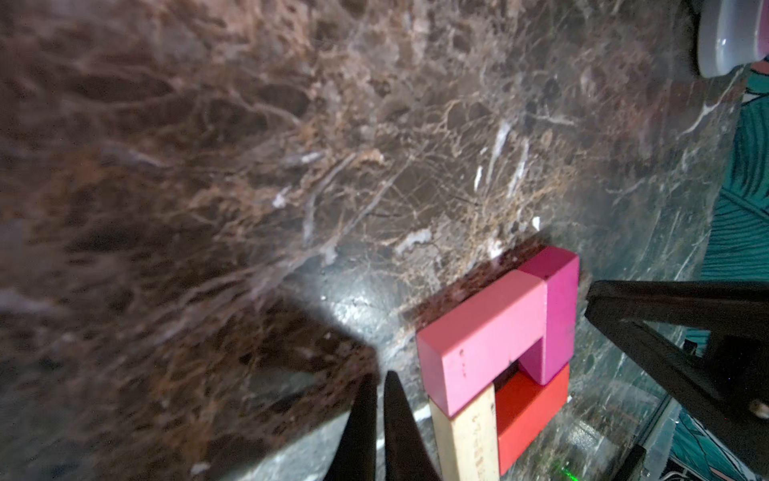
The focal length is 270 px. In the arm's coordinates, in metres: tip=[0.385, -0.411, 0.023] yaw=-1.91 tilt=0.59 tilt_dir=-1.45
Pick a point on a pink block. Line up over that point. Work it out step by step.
Pink block: pixel (482, 341)
Spot straight below the gripper: (373, 380)
Error right in the picture ≈ 0.037 m
Error up in the picture ≈ 0.011 m
Picture right, in the arm's axes = (cos(yaw), sin(yaw)) = (cos(-1.91), sin(-1.91)) = (-0.333, -0.943)
Picture up, in the arm's axes = (-sin(yaw), cos(yaw)) = (0.943, -0.333)
Move = error right * picture right + error up * picture up = 0.037 * (-0.333, -0.943) + 0.011 * (0.943, -0.333) = (-0.002, -0.039) m
Target = tip + move = (0.385, -0.411) + (-0.002, -0.039) = (0.383, -0.450) m
Length of the move = sqrt((-0.002)^2 + (-0.039)^2) = 0.039 m
Already lined up (within 0.02 m)? 0.039 >= 0.02, so no
